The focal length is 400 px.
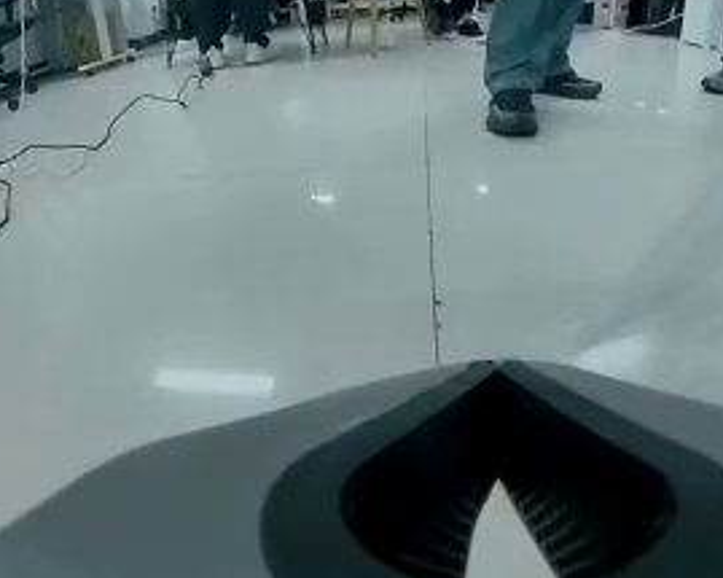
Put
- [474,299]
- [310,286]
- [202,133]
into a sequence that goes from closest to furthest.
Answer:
1. [474,299]
2. [310,286]
3. [202,133]

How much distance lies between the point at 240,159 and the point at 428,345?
628mm

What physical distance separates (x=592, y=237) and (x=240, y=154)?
724 mm

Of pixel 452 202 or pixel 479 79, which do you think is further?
pixel 479 79

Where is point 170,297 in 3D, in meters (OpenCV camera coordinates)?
(-0.228, 0.016, 0.510)

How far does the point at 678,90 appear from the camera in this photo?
0.960 metres

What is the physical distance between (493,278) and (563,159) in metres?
0.371

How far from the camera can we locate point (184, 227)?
25.35 inches

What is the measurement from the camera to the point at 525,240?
0.483m

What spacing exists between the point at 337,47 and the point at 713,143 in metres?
2.153

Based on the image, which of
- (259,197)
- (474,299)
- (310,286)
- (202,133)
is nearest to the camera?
(474,299)

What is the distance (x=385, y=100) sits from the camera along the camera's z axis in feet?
3.550

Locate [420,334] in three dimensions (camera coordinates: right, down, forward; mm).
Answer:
(55, 45, 402)

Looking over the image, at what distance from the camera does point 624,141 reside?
68.1 centimetres

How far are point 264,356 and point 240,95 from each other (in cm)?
121.0

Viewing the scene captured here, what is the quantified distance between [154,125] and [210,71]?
0.810 m

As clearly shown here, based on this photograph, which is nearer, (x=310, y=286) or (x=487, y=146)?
(x=310, y=286)

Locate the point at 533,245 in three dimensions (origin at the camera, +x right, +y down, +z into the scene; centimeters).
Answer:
(20.9, -4.7, 47.3)

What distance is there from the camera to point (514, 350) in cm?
36.2

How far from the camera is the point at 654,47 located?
176.8 cm

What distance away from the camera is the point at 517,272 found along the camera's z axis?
442 mm

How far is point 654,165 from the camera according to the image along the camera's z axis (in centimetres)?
58.5
